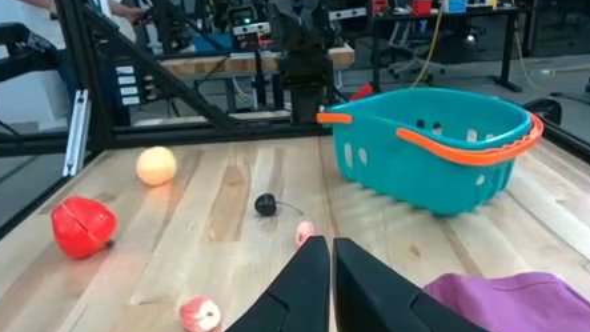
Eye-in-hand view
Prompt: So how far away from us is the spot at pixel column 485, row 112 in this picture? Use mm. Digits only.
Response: 517

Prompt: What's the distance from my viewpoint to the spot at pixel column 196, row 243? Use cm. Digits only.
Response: 45.0

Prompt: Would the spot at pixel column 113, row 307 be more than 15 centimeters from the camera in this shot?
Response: Yes

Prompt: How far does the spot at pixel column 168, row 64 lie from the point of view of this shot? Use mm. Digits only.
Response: 1734

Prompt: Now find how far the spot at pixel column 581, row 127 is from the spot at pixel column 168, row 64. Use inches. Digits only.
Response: 125.1

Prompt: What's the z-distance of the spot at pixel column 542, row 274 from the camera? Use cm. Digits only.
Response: 33.8

